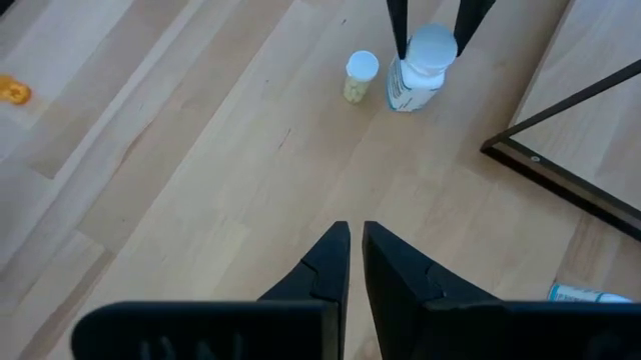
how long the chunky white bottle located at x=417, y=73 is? about 8.9 cm
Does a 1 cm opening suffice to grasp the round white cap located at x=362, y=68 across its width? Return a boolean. false
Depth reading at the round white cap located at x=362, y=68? about 27.8 cm
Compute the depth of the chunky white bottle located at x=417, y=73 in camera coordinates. about 27.5 cm
